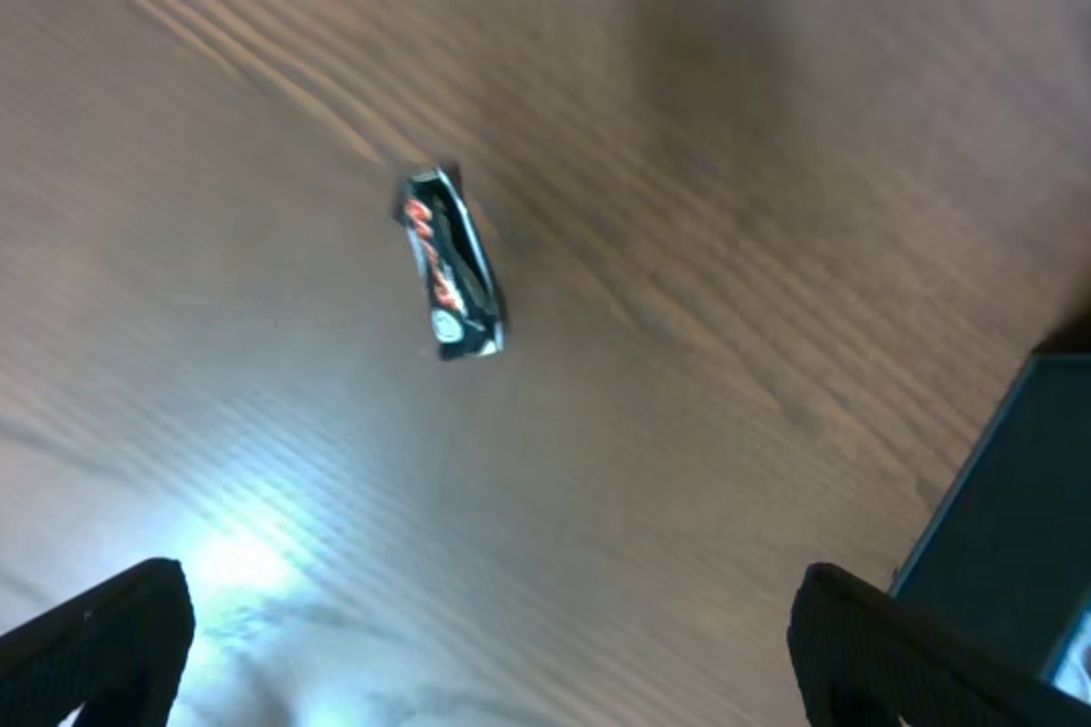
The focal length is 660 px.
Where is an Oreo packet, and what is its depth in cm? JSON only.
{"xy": [429, 211], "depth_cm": 27.0}
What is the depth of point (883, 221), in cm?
31.6
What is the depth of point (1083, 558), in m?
0.252
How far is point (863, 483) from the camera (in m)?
0.319
